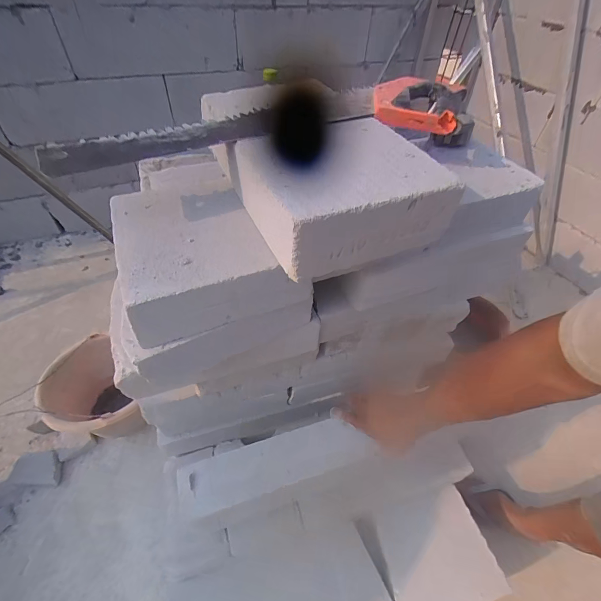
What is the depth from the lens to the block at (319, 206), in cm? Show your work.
Edge pixels: (231, 182), (463, 184)
True size across the line of sight ≈ 29.3 cm
Apparent size = √((463 − 231)² + (184 − 182)²) = 232 px
Focal length ≈ 330 px
Depth = focal length × true size / apparent size = 330 × 29.3 / 232 = 41.7 cm
